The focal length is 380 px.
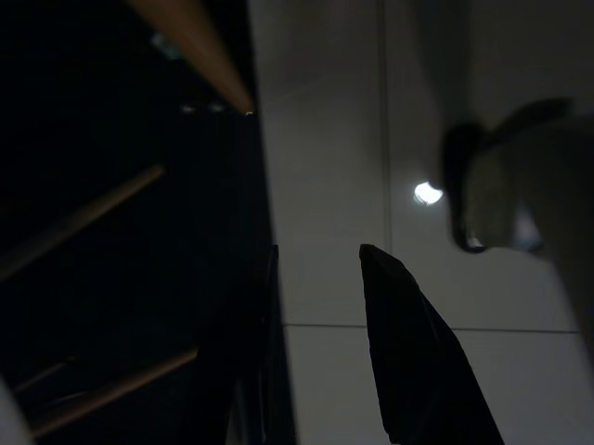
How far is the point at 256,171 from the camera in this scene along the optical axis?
659mm

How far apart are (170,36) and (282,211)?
35.0cm

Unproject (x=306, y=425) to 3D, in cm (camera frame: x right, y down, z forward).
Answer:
(1.1, 41.0, 75.2)

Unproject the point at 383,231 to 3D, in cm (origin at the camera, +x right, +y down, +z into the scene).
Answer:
(13.1, 1.6, 60.3)

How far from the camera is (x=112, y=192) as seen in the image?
2.040 ft

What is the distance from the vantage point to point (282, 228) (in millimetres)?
631

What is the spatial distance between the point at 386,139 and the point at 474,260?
0.763 ft

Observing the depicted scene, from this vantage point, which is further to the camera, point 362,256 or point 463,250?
point 463,250

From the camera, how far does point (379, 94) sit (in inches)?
21.76

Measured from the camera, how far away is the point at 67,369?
0.854 metres

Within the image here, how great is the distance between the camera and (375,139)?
1.870 feet

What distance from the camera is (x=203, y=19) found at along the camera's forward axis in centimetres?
33.7

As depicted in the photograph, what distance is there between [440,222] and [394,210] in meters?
0.071

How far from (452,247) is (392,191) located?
0.431 feet

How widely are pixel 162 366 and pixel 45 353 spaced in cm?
37.5

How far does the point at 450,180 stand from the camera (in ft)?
1.846

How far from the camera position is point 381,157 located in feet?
1.885

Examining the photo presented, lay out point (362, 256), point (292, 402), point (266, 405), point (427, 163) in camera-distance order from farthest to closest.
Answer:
point (292, 402), point (427, 163), point (362, 256), point (266, 405)

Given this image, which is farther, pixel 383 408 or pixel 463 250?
pixel 463 250

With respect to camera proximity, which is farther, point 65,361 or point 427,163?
point 65,361

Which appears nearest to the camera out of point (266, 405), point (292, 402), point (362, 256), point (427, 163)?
point (266, 405)

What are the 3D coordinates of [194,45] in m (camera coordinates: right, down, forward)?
(-0.095, -0.156, 0.336)

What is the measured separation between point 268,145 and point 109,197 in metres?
0.274
